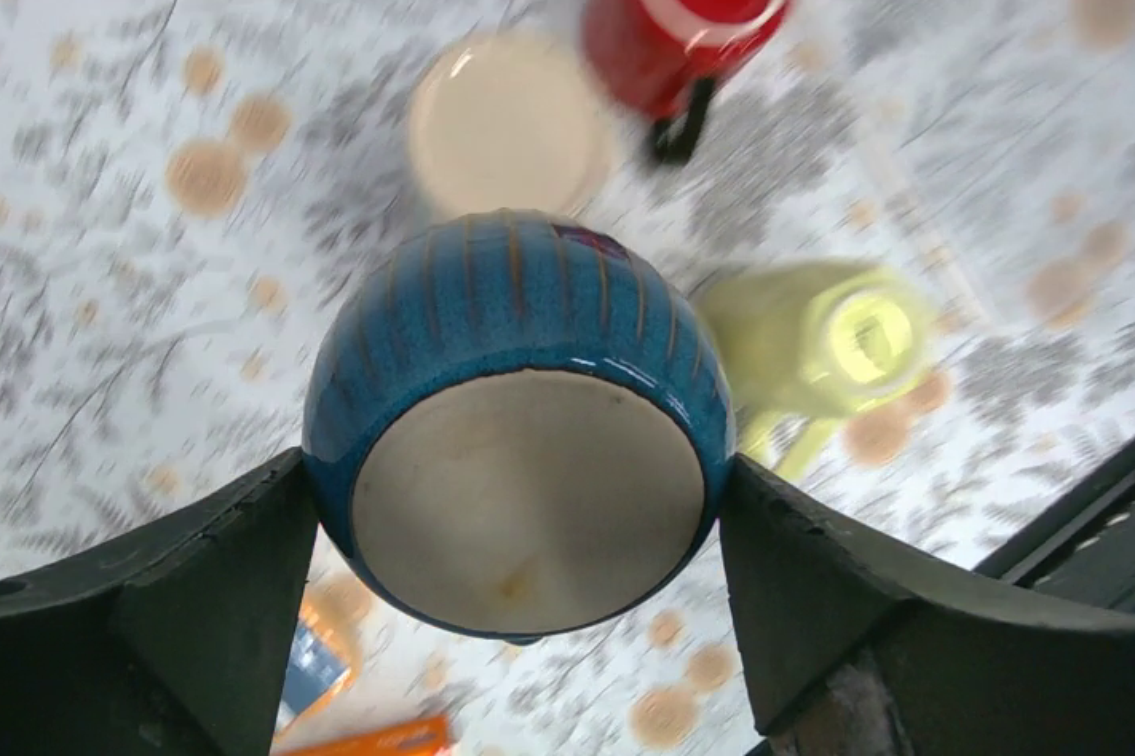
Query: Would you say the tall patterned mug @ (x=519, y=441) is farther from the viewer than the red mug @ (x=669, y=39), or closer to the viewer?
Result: closer
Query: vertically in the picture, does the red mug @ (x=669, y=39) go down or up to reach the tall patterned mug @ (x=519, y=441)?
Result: down
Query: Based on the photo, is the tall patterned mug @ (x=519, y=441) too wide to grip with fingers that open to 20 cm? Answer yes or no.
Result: no
